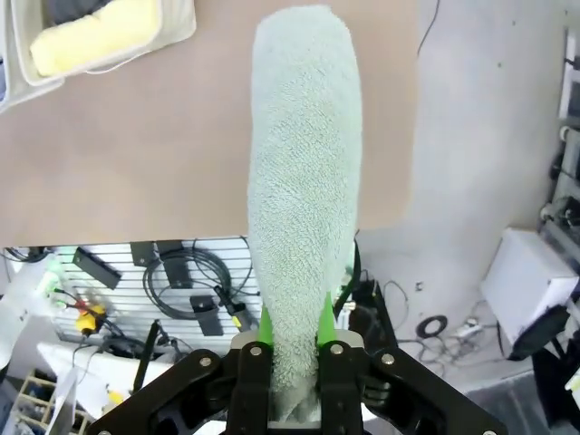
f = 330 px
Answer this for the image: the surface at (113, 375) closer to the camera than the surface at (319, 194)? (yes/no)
No.
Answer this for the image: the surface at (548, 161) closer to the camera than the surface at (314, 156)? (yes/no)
No.
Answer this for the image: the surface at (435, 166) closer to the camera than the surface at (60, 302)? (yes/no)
No.
